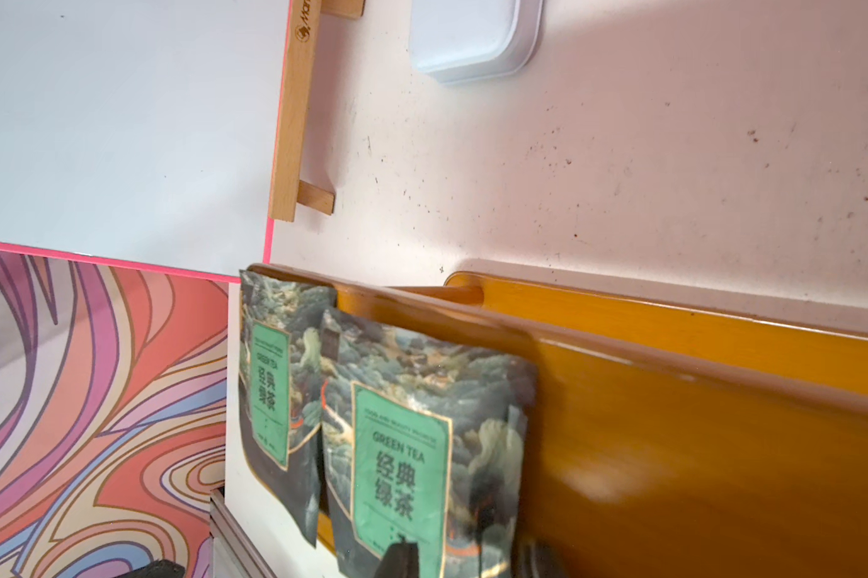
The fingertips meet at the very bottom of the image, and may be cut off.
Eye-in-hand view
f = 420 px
- the green tea bag near [424, 402] L/R of the gripper: left
- the green tea bag near [424, 402] up/down from approach axis (gripper frame): up 1in
- the green tea bag near [424, 402] ahead of fingertips along the gripper's axis: 1in
